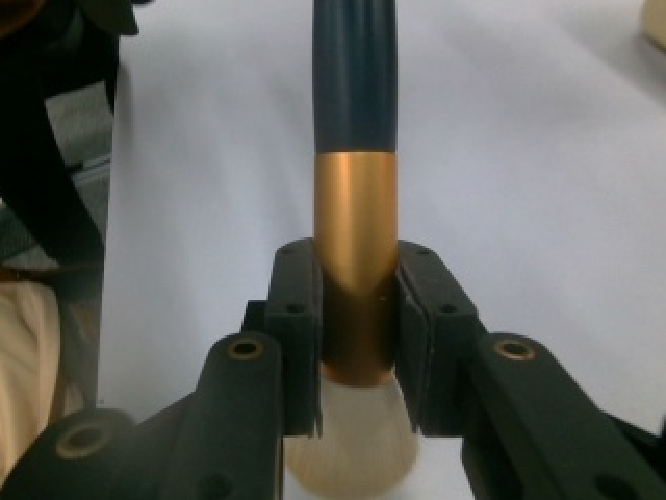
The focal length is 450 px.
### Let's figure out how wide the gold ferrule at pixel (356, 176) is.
Around 0.5 inches, I'd say.

